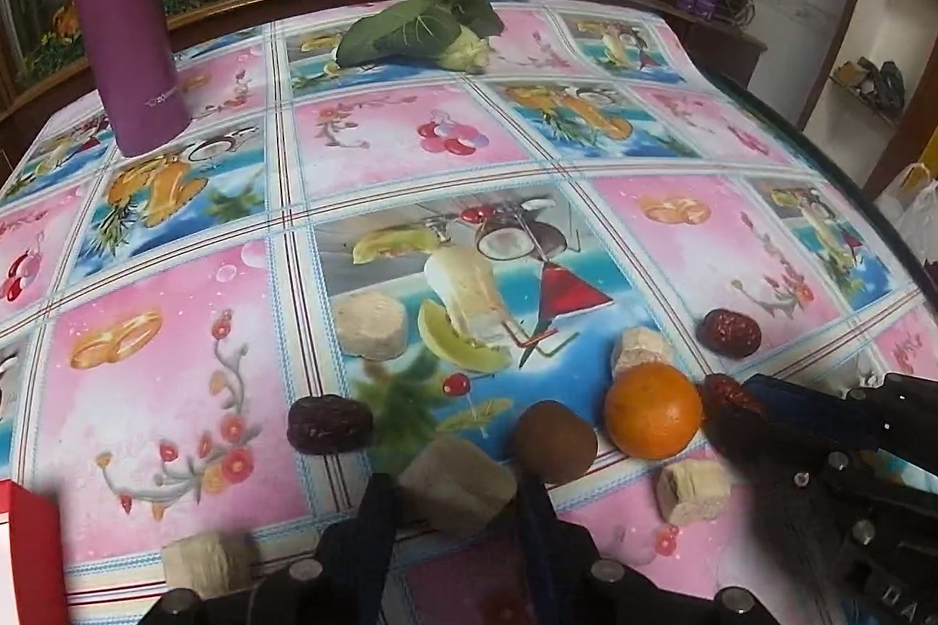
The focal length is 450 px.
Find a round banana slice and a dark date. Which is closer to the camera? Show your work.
Round banana slice: pixel (372, 324), depth ≈ 14.6 cm
Dark date: pixel (329, 425), depth ≈ 12.4 cm
Depths: 12.4 < 14.6
Answer: dark date
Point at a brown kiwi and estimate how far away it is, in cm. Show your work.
Location: (555, 441)
Endpoints: (515, 423), (591, 465)
Size in the image = √((591 - 515)² + (465 - 423)²) = 87 px
True size ≈ 2.6 cm
Depth = focal length · true size / size in the image = 450 · 2.6 / 87 = 13.4 cm
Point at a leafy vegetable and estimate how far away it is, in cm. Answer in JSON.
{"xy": [422, 27], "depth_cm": 27.1}
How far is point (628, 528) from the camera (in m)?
0.13
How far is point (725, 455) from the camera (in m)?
0.14
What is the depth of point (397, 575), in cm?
11.6
